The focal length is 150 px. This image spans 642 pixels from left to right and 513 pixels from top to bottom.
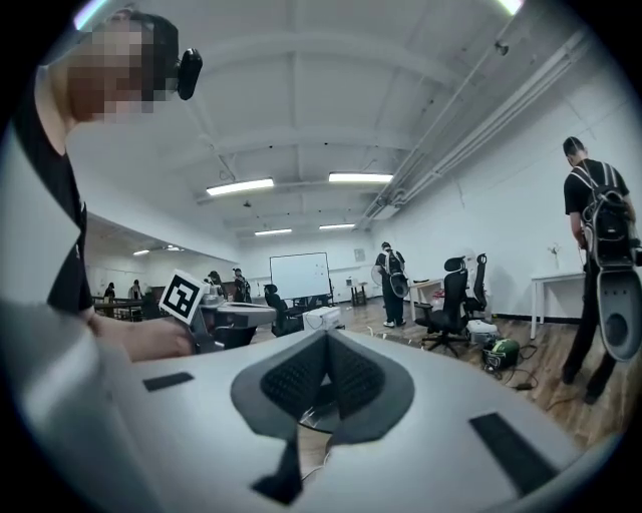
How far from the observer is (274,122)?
2.030 m

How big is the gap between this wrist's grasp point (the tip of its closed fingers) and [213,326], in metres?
0.220

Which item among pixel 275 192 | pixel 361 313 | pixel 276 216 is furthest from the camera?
pixel 276 216

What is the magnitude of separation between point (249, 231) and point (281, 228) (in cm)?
153.9

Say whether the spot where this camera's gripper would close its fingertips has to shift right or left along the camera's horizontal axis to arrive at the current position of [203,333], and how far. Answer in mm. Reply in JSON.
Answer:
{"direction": "left", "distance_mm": 194}

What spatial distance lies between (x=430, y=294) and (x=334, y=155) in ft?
13.583

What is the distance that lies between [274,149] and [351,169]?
1.882 metres

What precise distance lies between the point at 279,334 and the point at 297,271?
133.4 centimetres

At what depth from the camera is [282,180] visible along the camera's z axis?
3528 millimetres

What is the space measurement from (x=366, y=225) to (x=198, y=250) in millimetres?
5639

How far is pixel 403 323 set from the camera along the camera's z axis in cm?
276.2

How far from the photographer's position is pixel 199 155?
2.082 m

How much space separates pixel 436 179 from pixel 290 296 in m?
4.196

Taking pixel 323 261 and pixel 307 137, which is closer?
pixel 307 137

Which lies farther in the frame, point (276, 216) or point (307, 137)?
point (276, 216)

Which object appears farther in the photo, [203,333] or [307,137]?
[307,137]

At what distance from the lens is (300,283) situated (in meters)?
3.078

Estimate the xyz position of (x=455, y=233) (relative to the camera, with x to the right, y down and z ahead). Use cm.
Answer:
(265.6, -42.9, 253.6)

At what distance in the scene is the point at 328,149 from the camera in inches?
109.66

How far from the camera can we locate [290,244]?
550.5 cm

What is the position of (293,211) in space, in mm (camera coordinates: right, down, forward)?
(-1133, -1456, 4938)

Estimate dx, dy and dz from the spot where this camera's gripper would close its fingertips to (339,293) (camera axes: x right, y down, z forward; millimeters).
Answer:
(479, 1375, 5378)

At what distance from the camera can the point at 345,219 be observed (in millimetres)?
5519

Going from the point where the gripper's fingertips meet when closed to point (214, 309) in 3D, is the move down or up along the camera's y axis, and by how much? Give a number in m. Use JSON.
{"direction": "down", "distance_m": 0.039}

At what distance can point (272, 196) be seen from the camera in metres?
3.929

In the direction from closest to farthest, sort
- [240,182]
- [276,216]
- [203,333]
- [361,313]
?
[203,333], [240,182], [361,313], [276,216]

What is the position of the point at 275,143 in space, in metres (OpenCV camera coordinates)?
(-0.939, -2.027, 2.307)
